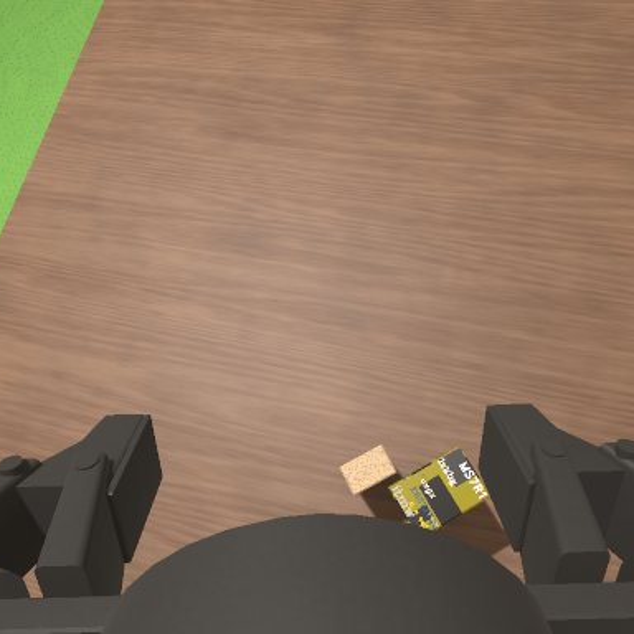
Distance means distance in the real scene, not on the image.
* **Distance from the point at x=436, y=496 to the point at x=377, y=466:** 0.03 m
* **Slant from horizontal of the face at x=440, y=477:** 0°
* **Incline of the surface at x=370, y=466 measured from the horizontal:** 0°
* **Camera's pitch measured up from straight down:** 20°
